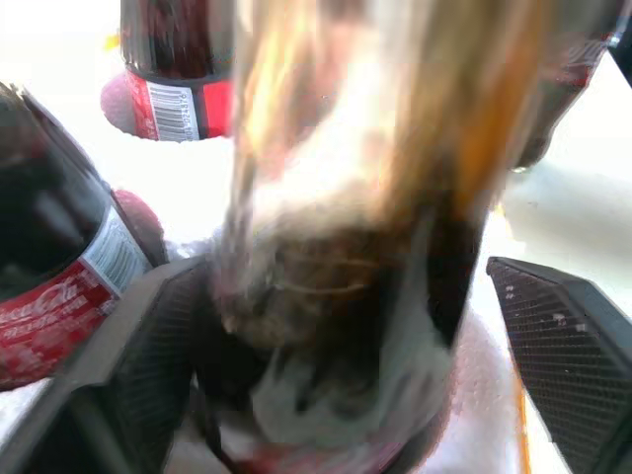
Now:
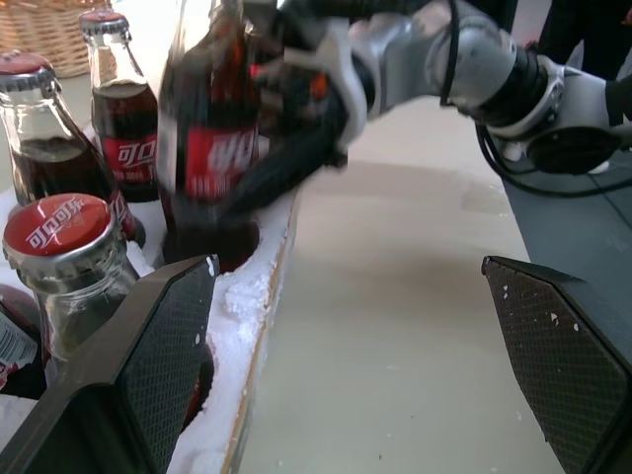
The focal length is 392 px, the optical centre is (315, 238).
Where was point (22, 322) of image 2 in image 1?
[136, 232]
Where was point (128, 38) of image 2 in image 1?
out of view
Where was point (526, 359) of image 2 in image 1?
on the gripper
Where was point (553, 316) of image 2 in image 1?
on the gripper
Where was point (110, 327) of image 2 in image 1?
on the gripper
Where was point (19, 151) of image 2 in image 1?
out of view
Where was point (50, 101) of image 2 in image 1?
out of view
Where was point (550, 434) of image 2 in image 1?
on the gripper
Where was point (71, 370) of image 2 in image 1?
on the gripper
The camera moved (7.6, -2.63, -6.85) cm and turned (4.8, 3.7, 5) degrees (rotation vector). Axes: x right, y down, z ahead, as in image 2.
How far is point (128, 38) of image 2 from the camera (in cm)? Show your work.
Match in image 1: out of view, so can't triangulate
Estimated depth ~ 24.0 cm
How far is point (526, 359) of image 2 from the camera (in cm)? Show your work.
Match in image 1: it moves with the camera, so can't triangulate
Estimated depth ~ 8.2 cm
